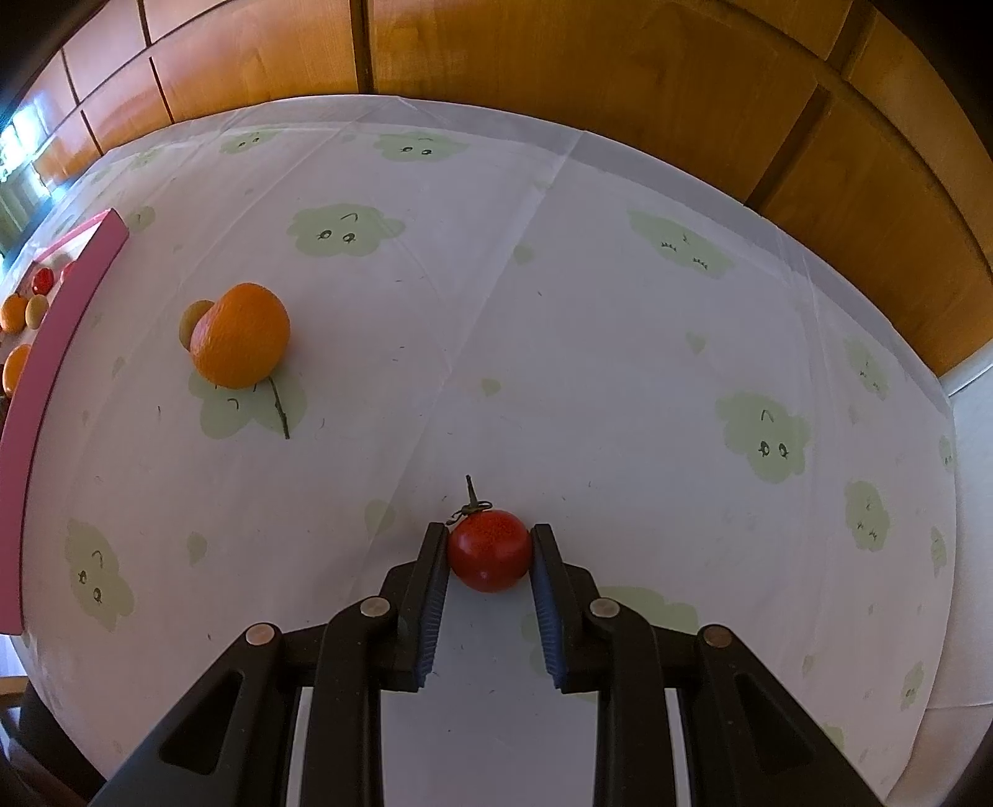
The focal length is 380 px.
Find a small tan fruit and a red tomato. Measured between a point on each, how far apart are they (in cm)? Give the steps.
Small tan fruit: pixel (190, 322), depth ≈ 12.2 cm
Red tomato: pixel (489, 549), depth ≈ 10.2 cm
Gap in the image plane ≈ 15.2 cm
Depth gap = 12.2 - 10.2 = 2.0 cm
Total distance = √(gap in the image plane² + depth gap²) = √(15.2² + 2.0²) = 15.3 cm
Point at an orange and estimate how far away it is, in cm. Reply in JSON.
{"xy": [241, 335], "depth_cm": 10.8}
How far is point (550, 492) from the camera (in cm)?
13.0
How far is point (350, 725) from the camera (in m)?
0.045
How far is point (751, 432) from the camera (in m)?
0.145
